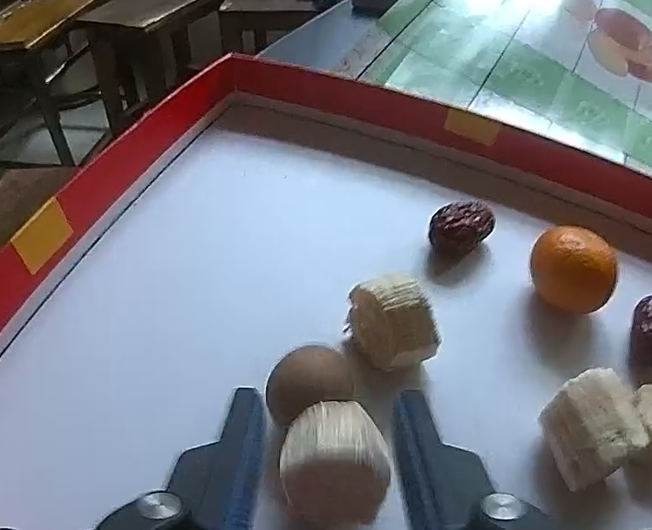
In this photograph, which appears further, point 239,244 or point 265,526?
point 239,244

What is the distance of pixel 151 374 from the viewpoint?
164mm

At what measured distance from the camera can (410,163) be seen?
24.1 centimetres

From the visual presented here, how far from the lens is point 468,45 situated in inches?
12.43

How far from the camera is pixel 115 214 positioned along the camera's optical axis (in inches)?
8.23

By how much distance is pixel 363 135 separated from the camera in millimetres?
254

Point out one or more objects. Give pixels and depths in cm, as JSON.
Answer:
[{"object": "red-rimmed white tray", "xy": [53, 234], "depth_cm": 18.1}]

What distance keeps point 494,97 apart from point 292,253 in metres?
0.17

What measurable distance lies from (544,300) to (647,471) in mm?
71

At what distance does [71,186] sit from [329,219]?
101 millimetres

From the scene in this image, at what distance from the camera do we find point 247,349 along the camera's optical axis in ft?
0.56

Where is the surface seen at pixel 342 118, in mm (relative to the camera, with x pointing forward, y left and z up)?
(255, -8, 72)

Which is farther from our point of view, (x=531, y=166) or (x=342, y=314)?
(x=531, y=166)

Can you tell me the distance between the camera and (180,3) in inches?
46.00

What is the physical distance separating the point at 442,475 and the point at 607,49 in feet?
1.19

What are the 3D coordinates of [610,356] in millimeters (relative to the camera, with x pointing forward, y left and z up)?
(172, -102, -32)

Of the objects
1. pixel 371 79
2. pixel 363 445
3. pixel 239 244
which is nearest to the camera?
pixel 363 445

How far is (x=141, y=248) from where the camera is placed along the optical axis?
200 mm
